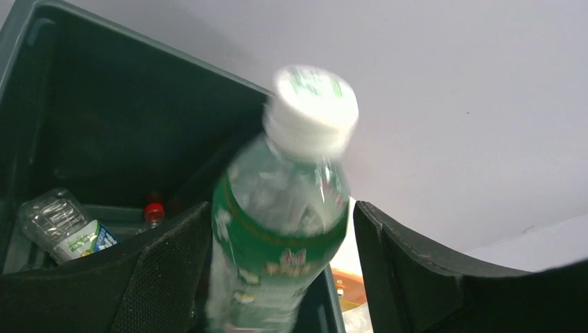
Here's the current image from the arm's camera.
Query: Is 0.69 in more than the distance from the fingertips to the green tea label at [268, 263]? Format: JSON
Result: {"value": false}
